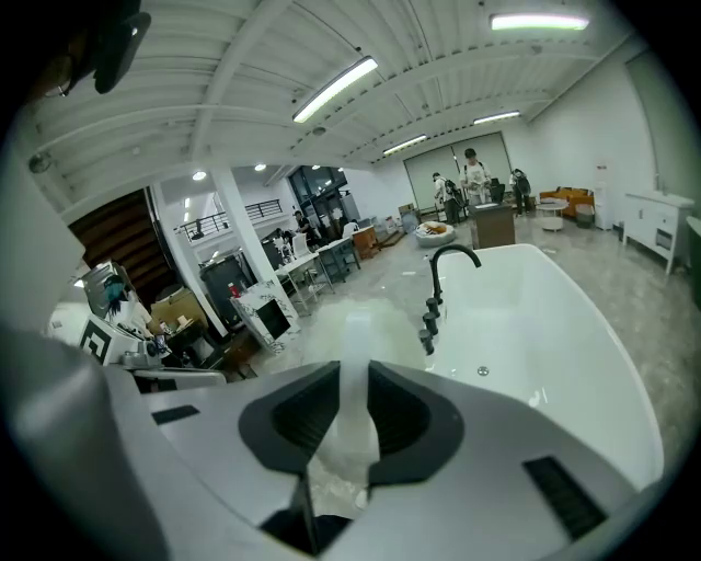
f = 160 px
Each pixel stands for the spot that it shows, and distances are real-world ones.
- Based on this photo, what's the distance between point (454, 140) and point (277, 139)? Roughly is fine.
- roughly 499 cm
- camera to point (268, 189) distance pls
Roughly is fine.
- roughly 779 cm
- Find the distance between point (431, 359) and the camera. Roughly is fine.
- roughly 50 cm
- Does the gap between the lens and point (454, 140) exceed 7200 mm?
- nope
